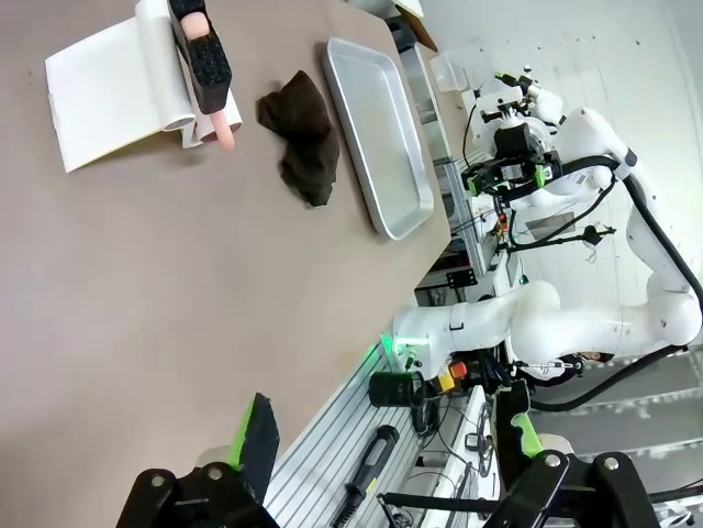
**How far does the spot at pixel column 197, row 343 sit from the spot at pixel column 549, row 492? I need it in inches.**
Approximately 12.6 inches.

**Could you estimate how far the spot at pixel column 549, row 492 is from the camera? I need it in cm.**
Approximately 7.5 centimeters.

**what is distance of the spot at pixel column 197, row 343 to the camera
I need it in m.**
Approximately 0.336 meters.

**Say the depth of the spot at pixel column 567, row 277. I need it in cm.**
Approximately 335.2 centimeters.

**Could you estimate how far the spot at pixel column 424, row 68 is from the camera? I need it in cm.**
Approximately 171.7 centimeters.

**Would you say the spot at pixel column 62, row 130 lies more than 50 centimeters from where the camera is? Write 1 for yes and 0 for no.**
0

